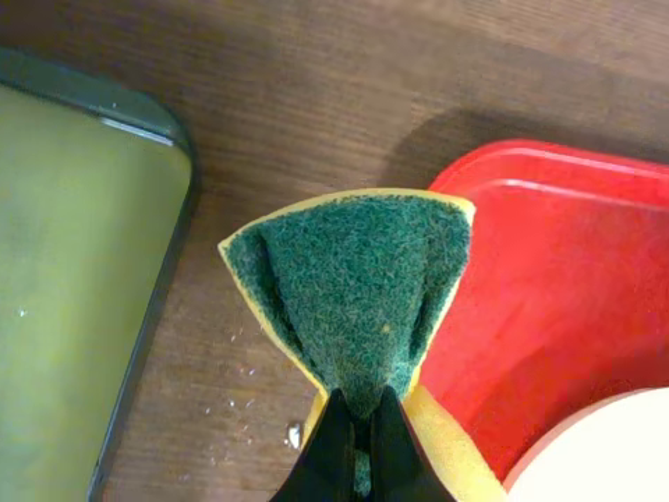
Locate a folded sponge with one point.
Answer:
(354, 285)

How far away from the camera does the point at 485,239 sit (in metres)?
0.198

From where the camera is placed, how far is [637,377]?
20.2cm

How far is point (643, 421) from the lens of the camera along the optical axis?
18.8 cm

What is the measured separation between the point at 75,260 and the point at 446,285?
0.160 meters

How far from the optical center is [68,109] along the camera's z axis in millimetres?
189

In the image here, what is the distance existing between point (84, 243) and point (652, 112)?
0.261 metres

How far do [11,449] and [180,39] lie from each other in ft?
0.592

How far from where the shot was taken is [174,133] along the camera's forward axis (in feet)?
0.628

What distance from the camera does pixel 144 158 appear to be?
0.191 metres

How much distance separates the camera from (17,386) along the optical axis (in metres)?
0.189

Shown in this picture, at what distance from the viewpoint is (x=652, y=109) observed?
0.667ft

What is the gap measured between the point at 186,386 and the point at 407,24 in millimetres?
184

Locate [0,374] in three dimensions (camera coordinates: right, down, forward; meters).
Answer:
(-0.133, 0.049, 0.189)

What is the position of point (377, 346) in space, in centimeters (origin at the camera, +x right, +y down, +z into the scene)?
(0.9, 1.9, 9.1)

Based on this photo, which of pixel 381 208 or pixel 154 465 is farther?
pixel 154 465

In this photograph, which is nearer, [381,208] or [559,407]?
[381,208]
